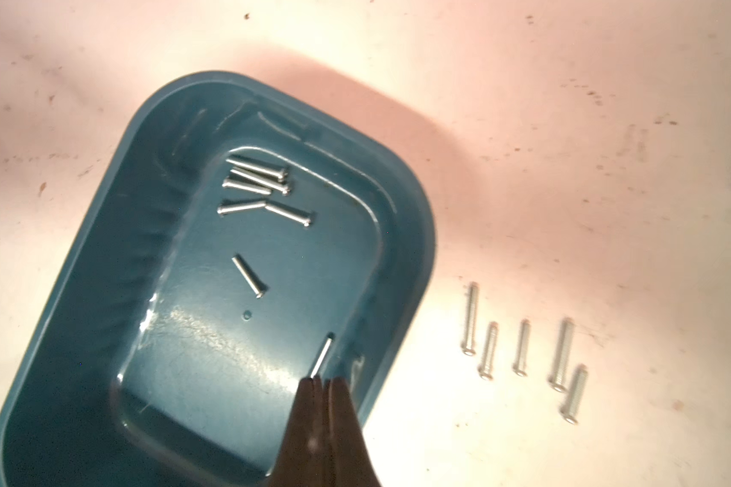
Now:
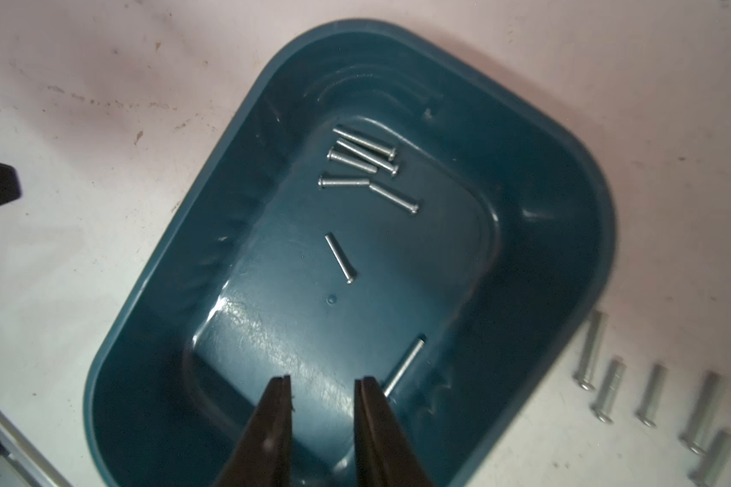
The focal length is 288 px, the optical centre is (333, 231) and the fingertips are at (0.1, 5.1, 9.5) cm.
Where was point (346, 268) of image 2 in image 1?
[255, 284]
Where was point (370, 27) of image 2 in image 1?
[218, 78]
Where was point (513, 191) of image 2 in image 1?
[381, 196]
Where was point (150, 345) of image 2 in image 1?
[69, 389]
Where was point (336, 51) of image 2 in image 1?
[198, 98]
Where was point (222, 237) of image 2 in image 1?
[130, 275]
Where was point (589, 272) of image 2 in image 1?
[420, 260]
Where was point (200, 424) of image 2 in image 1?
[135, 458]
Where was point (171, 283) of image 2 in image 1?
[81, 324]
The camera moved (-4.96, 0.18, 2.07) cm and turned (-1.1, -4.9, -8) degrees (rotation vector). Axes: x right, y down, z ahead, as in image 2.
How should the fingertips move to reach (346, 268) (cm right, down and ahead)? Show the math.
Same point in image 1: (255, 284)
Lens distortion: small
Without the rotation = (255, 284) rotated by (1.1, 4.9, 8) degrees = (275, 268)
Shift in x = 275 - 346 = -71 px
Pixels from centre = 275 - 333 = -58 px
Depth = (focal length * move right - pixels from centre * move ahead) / shift = (288 * (-4.96) - (-58) * 2.07) / (-71) = (-1428.48 - (-120.06)) / (-71) = -1308.42 / (-71) = 18.4 cm
Right of the camera = (x - centre x) * depth / focal length = (346 - 333) * 18.4 / 288 = 0.8 cm
Down from the camera = (y - centre y) * depth / focal length = (268 - 231) * 18.4 / 288 = 2.4 cm
From the fingertips = (right, down, depth) - fingertips = (0.8, 2.4, 18.4) - (0.1, 5.1, 9.5) = (0.7, -2.7, 8.9) cm
Between the fingers? no
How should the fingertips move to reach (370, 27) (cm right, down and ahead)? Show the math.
Same point in image 1: (218, 78)
Lens distortion: small
Without the rotation = (218, 78) rotated by (1.1, 4.9, 8) degrees = (267, 62)
Shift in x = 267 - 370 = -103 px
Pixels from centre = 267 - 333 = -66 px
Depth = (focal length * move right - pixels from centre * move ahead) / shift = (288 * (-4.96) - (-66) * 2.07) / (-103) = (-1428.48 - (-136.62)) / (-103) = -1291.86 / (-103) = 12.5 cm
Right of the camera: about 1.6 cm
Down from the camera: about -8.3 cm
From the fingertips = (right, down, depth) - fingertips = (1.6, -8.3, 12.5) - (0.1, 5.1, 9.5) = (1.5, -13.4, 3.0) cm
Between the fingers? no
